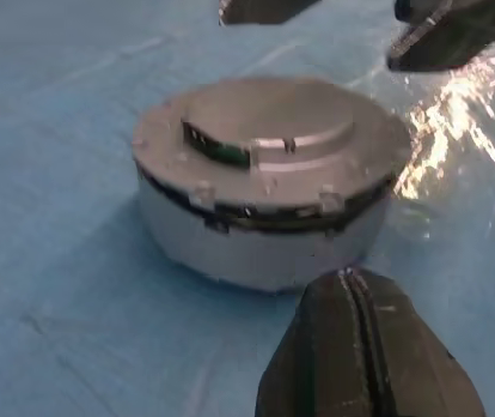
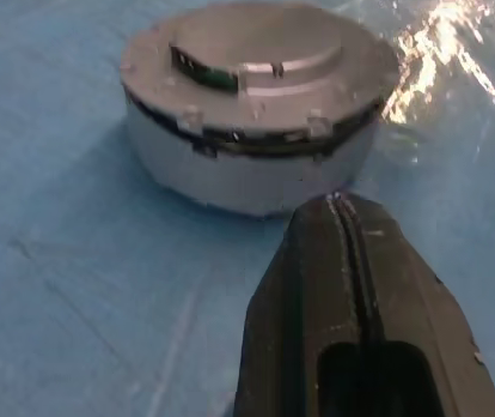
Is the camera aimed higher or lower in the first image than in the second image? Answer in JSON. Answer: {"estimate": "higher"}
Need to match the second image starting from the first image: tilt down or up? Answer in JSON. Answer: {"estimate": "down"}
